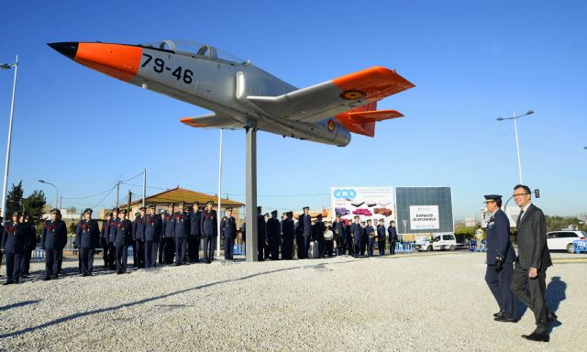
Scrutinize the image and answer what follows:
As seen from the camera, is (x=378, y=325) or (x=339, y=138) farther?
(x=339, y=138)

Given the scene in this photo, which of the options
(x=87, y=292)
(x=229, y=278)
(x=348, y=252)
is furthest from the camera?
(x=348, y=252)

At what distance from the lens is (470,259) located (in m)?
13.4

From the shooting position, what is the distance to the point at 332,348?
3814mm

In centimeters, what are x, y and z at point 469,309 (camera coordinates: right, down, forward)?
(262, 199, 581)

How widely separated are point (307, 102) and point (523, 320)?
782 centimetres

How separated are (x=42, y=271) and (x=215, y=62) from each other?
7728mm

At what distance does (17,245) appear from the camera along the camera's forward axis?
9047mm

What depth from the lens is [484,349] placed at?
3.95m

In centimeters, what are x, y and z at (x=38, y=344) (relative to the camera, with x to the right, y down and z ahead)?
(-247, 163, 377)

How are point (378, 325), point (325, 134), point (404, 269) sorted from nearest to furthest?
point (378, 325) < point (404, 269) < point (325, 134)

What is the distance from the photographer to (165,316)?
4.86 metres

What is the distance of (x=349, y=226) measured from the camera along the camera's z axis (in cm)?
1867

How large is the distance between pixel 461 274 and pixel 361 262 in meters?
2.98

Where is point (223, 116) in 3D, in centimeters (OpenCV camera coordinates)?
(-239, -202, 1327)

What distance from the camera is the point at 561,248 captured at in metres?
22.5

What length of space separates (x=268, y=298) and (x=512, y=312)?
3.43 m

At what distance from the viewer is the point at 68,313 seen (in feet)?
16.6

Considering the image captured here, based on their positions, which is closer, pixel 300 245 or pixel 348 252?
pixel 300 245

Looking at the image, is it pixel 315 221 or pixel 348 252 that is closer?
pixel 315 221

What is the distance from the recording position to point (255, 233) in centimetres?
1146

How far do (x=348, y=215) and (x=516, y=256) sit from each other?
3193 centimetres

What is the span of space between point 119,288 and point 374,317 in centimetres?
465
